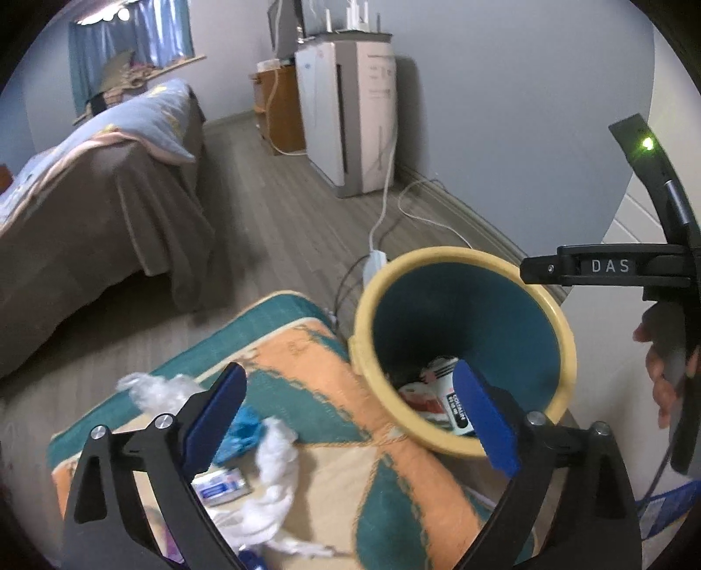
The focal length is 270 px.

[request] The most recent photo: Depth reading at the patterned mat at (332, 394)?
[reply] 245 millimetres
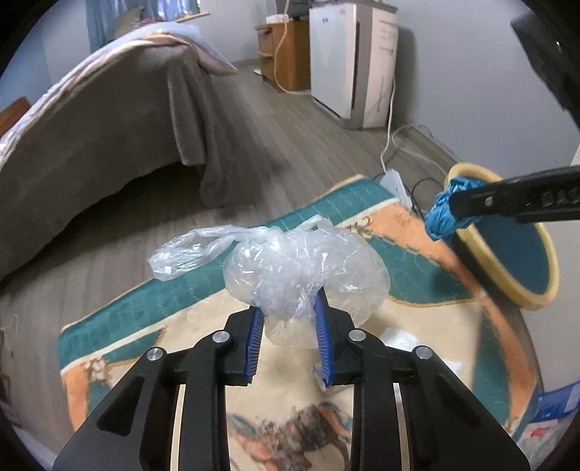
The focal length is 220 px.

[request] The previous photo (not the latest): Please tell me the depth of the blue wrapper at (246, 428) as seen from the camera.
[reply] 193 millimetres
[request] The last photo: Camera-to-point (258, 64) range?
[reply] 2046 millimetres
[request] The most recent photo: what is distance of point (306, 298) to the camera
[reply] 118 millimetres
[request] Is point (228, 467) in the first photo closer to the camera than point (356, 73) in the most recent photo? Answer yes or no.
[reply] yes
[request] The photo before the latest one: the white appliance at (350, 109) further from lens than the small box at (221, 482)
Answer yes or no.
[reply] yes
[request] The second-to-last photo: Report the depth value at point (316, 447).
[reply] 211 millimetres
